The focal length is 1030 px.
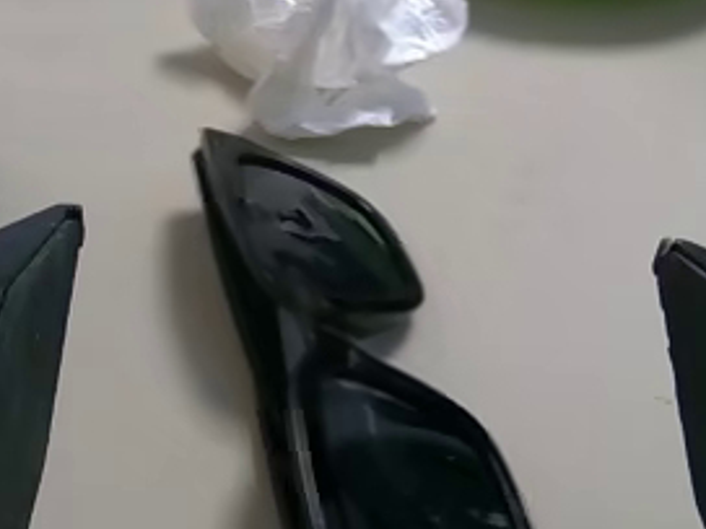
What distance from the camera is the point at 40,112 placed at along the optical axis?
0.978 ft

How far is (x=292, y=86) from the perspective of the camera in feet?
0.960

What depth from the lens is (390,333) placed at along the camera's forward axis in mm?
257

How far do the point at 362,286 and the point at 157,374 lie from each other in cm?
5.3

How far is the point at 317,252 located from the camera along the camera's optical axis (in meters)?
0.251

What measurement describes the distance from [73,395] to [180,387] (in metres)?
0.024

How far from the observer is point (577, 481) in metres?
0.233

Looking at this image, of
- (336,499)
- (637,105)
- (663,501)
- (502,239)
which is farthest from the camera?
(637,105)

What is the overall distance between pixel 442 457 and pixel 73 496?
0.251 feet

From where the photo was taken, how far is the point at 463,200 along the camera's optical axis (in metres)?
0.298

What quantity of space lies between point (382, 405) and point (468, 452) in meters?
0.021

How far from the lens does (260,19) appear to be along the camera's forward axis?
320 mm

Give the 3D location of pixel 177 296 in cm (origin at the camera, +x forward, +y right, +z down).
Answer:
(25.4, -4.4, 0.8)

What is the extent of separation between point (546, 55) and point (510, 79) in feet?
0.077

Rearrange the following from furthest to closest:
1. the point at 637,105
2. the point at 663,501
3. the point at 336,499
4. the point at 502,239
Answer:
the point at 637,105 → the point at 502,239 → the point at 663,501 → the point at 336,499

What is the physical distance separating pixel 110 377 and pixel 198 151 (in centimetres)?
6.9

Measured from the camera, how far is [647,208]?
12.10 inches

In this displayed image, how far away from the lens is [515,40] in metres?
0.369

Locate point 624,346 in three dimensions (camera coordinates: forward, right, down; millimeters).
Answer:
(265, 68, 20)

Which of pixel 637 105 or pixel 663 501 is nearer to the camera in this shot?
pixel 663 501

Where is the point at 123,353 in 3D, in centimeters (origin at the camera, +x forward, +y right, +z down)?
(23.8, -5.4, 2.1)

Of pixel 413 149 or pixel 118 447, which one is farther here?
pixel 413 149

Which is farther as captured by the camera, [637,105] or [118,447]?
[637,105]
